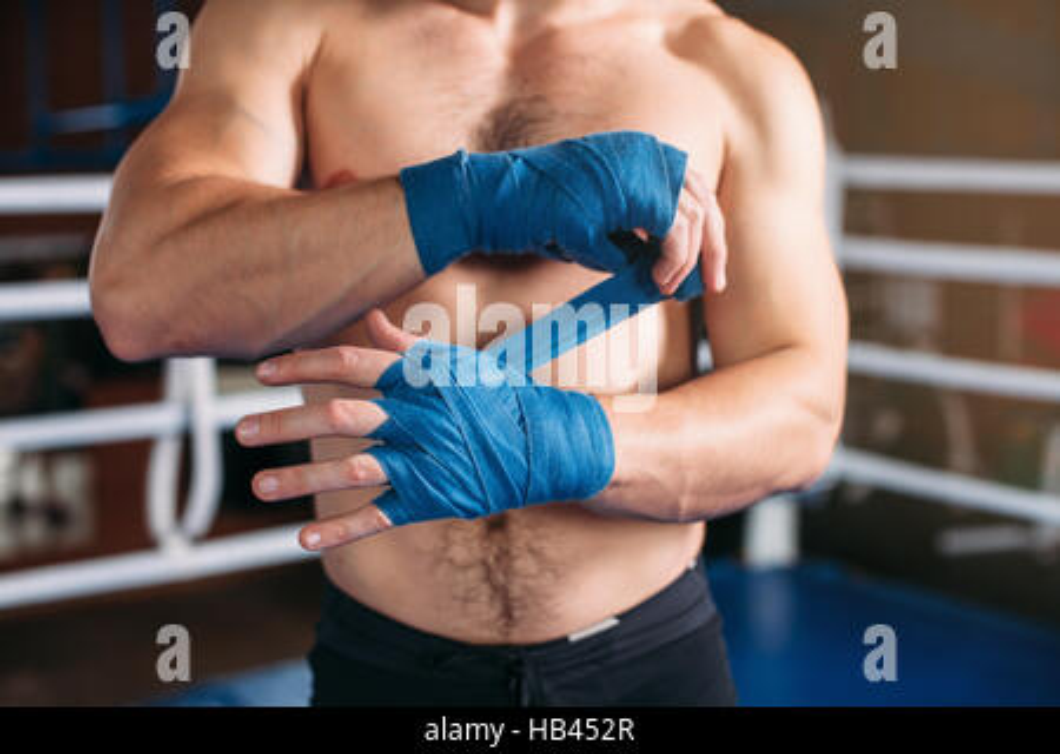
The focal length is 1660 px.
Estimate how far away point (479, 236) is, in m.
1.108
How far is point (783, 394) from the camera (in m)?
1.275
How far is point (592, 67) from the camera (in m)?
1.333
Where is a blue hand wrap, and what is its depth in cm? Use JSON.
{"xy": [545, 199], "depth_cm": 109.7}
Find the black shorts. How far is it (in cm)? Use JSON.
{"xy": [535, 670], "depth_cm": 129.9}
